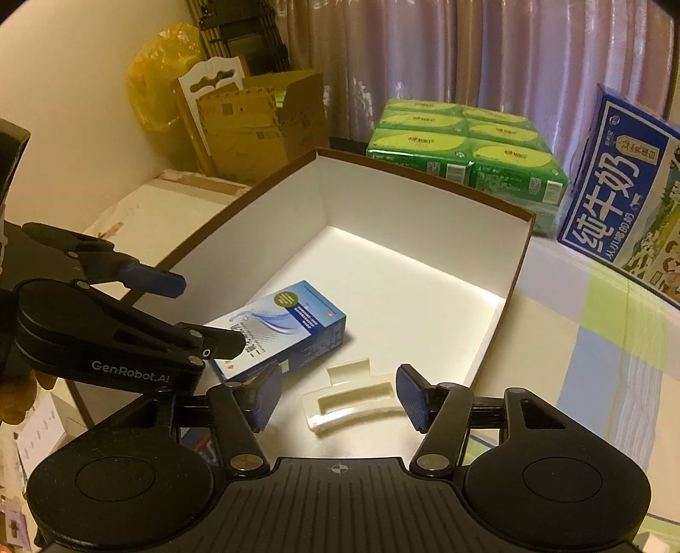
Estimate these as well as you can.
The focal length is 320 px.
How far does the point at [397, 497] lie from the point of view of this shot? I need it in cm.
4.8 cm

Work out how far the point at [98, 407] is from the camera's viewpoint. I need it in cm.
17.4 cm

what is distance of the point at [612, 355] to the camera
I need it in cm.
25.7 cm

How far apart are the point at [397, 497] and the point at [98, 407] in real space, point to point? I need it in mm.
233 mm

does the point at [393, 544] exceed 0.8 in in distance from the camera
yes

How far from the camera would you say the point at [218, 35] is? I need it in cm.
103.8 cm

